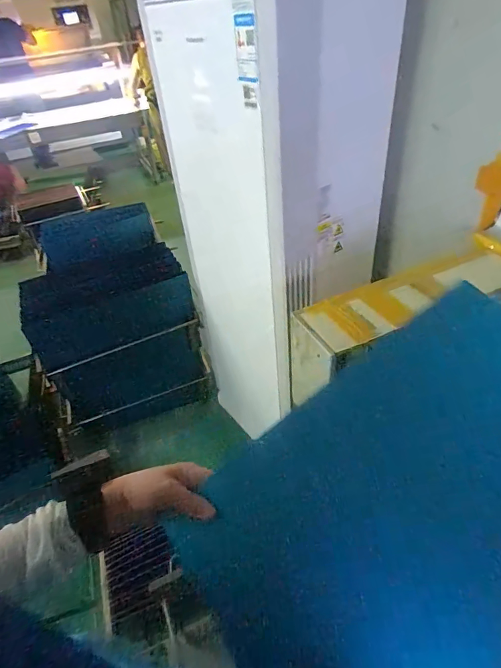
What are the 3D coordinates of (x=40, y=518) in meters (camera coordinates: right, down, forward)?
(-0.239, 0.210, 0.453)

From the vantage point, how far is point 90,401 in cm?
168.3

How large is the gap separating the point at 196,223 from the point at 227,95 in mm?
713

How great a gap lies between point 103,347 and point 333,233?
1.014 meters

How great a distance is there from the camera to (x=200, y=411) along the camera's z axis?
1886 millimetres

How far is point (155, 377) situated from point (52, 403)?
446mm

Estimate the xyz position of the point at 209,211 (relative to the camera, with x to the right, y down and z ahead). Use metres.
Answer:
(-0.157, -0.474, 1.542)

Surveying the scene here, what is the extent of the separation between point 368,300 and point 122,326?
42.22 inches

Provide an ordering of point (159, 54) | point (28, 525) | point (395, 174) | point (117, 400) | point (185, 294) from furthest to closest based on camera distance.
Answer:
point (117, 400) → point (185, 294) → point (395, 174) → point (159, 54) → point (28, 525)

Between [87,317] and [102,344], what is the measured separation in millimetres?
120

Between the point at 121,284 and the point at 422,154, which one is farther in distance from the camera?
the point at 121,284

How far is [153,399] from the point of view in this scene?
180.0 centimetres

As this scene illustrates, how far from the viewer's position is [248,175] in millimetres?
1343

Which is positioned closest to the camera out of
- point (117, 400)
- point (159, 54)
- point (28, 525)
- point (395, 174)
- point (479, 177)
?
point (28, 525)

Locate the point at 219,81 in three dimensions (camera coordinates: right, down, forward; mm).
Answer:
(-72, -583, 917)

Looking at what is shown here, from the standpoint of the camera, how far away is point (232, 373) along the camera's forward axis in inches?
73.71

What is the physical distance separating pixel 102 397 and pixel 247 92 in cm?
132.8

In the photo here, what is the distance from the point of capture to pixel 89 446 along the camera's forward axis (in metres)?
1.792

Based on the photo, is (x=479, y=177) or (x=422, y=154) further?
(x=422, y=154)

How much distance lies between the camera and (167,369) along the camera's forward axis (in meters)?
1.800

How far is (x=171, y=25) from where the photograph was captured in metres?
0.946

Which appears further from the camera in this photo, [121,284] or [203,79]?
[121,284]

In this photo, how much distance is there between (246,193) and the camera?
142.2 cm
